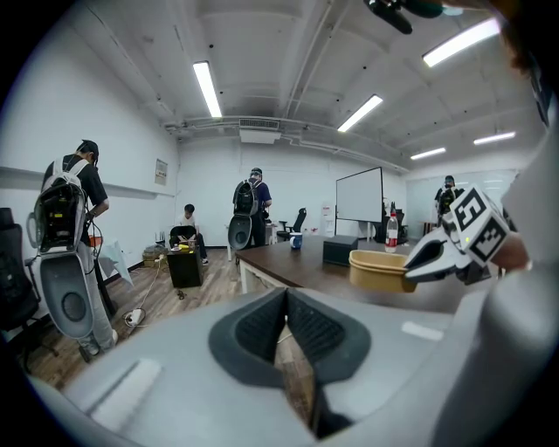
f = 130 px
Operator: From the camera's viewpoint, is the container near (376, 268) closer in than point (194, 237)?
Robot: yes
Operator: Give me the direct distance from the container near (376, 268) to point (371, 129). (Unit: m)
Robot: Looks like 5.43m.
Operator: Point (357, 209): more than 1.8m from the lens or not?
Robot: yes
Operator: Range to point (251, 140)? (Unit: m)
Robot: 3.24m, roughly.
Operator: Report the depth value at point (371, 129). (Unit: m)
Robot: 3.43m.
Operator: Quick one: depth of point (206, 140)? (Unit: m)
Robot: Estimated at 3.15m.
